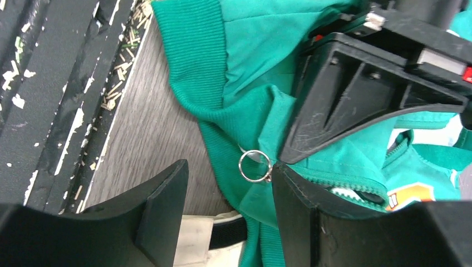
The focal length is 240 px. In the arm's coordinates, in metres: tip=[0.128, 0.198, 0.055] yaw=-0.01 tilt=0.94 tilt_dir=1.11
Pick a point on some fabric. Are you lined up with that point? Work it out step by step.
Fabric: pixel (231, 39)
Going straight down, the gripper lands at: (201, 157)
Error right in the image ~ 0.006 m
Error up in the image ~ 0.080 m
Image right, in the arm's axes = (cos(yaw), sin(yaw)) = (cos(-0.01), sin(-0.01)) = (1.000, -0.010)
Image up, in the arm's axes = (-sin(yaw), cos(yaw)) = (0.010, 1.000)
Move = error right * image right + error up * image up = 0.006 * (1.000, -0.010) + 0.080 * (0.010, 1.000) = (0.007, 0.080) m
Goal = tip + move = (0.128, 0.198) + (0.007, 0.080) = (0.135, 0.278) m
Distance to move = sqrt(0.007**2 + 0.080**2) = 0.080 m
Lined up (within 0.02 m)? 0.080 >= 0.02, so no
